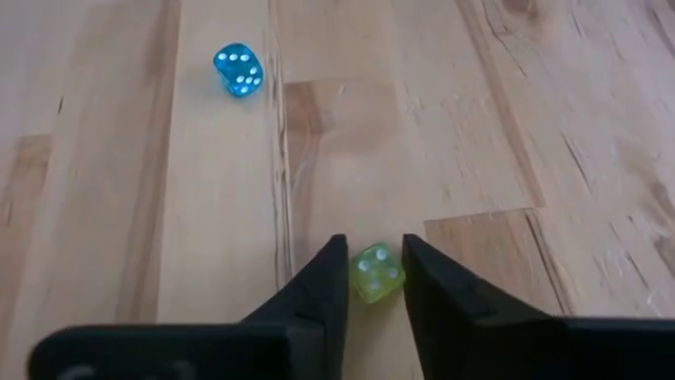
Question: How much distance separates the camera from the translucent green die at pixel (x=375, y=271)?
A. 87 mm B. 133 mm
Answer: A. 87 mm

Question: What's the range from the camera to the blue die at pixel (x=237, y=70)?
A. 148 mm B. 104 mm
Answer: B. 104 mm

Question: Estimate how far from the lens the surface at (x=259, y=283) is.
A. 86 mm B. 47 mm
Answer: A. 86 mm

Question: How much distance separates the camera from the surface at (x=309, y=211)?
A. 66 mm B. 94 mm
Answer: B. 94 mm

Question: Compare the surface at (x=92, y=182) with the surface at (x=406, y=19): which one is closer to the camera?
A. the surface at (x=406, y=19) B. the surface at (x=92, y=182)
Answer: B. the surface at (x=92, y=182)

